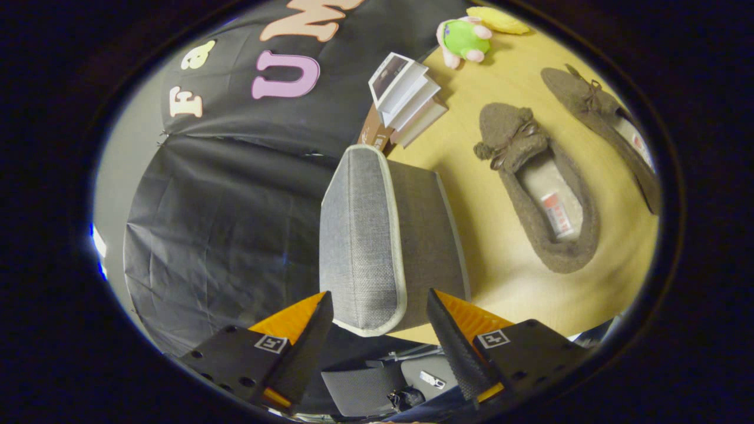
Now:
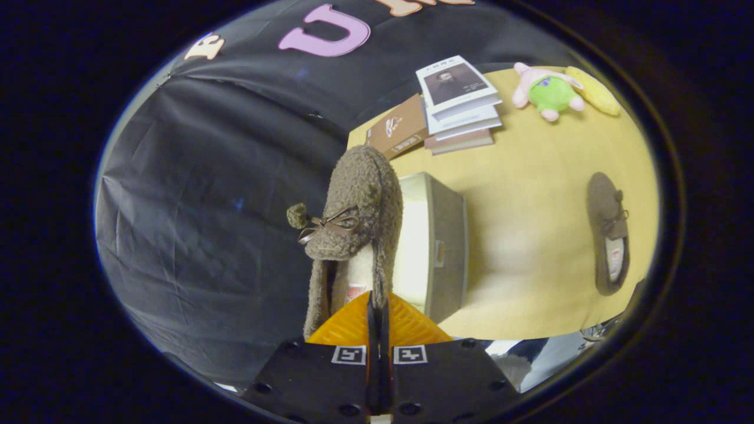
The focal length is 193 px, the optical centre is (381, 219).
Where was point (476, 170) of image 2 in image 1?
[442, 142]
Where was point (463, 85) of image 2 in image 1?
[395, 71]
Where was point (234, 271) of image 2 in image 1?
[261, 304]
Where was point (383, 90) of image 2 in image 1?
[360, 113]
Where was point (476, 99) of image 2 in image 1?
[404, 76]
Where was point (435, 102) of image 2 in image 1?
[378, 97]
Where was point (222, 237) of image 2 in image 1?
[247, 273]
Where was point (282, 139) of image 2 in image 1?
[289, 181]
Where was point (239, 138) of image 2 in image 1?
[250, 186]
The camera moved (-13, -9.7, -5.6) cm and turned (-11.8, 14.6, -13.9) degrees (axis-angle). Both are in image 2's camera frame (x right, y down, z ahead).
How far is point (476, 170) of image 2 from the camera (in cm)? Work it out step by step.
In image 1: (442, 142)
Lens distortion: too large to triangulate
Depth ≈ 38.9 cm
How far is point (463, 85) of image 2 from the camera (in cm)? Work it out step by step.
In image 1: (395, 71)
Lens distortion: too large to triangulate
Depth ≈ 31.2 cm
